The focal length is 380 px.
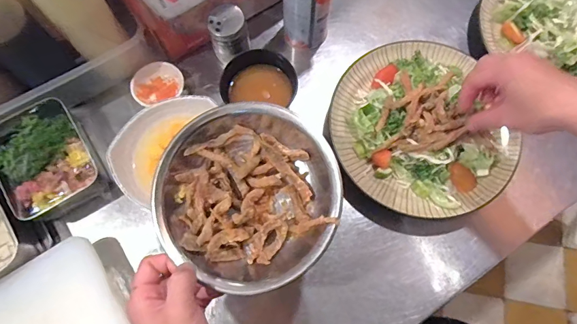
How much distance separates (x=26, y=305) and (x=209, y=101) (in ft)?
1.10

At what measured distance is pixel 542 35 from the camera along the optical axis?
1.729ft

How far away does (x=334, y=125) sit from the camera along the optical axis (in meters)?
0.50

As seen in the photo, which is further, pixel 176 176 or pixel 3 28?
pixel 3 28

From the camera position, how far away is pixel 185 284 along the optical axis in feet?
1.03

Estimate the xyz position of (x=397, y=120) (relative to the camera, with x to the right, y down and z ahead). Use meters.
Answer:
(0.135, -0.051, 0.478)

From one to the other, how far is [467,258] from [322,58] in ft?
1.10

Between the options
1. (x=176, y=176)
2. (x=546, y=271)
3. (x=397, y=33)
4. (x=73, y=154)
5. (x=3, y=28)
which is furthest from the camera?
(x=546, y=271)

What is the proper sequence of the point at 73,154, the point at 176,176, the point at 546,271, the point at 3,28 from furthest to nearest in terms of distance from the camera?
the point at 546,271 > the point at 73,154 > the point at 3,28 > the point at 176,176

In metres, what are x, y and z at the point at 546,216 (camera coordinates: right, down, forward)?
(0.333, 0.071, 0.496)

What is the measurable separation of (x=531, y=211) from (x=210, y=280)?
42.0cm

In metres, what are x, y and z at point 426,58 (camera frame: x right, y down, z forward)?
(0.195, -0.146, 0.540)

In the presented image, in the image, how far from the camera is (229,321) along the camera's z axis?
0.46 meters

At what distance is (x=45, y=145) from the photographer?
46.8 cm

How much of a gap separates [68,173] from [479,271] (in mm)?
520

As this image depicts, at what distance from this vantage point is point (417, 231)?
1.634 feet

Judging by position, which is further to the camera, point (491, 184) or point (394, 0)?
point (394, 0)

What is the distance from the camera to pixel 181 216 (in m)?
0.38

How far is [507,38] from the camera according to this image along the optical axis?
0.55m

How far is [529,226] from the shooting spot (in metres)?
0.50

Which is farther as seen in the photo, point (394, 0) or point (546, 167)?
point (394, 0)

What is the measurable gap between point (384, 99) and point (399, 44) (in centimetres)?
9.6

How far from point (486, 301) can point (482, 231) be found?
886 millimetres
